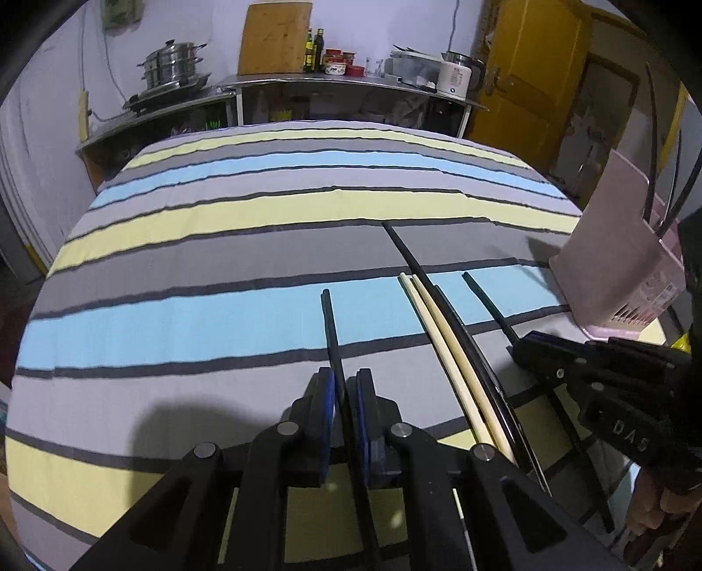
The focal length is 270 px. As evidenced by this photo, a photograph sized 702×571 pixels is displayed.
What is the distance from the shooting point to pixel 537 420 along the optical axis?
119 mm

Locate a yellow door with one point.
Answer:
[531, 66]

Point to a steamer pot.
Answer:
(173, 66)

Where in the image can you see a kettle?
(456, 74)

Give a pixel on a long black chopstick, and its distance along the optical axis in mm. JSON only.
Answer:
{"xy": [404, 250], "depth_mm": 187}

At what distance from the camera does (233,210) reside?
7.77 inches

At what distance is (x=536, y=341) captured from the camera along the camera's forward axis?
0.13 m

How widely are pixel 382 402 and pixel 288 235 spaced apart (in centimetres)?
13.5

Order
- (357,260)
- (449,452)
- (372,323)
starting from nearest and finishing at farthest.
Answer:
(449,452) < (372,323) < (357,260)

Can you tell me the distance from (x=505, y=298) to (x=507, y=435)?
9.9 centimetres

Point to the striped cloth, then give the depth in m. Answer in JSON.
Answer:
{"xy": [219, 316], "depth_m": 0.140}

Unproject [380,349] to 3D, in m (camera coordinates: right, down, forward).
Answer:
(0.017, 0.022, 0.139)

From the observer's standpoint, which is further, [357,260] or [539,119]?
[539,119]

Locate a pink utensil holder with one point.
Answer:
(614, 245)

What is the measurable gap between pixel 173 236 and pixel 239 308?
0.10m

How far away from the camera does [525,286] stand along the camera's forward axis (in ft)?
0.60

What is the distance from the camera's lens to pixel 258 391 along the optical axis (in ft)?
0.39

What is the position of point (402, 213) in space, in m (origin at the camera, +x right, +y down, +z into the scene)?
(0.046, -0.079, 0.215)

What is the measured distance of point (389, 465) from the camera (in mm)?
66

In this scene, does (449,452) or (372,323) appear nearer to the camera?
(449,452)

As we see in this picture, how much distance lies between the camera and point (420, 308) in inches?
6.17

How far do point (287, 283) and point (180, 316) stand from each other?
0.07m

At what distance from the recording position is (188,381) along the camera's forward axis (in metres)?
0.12
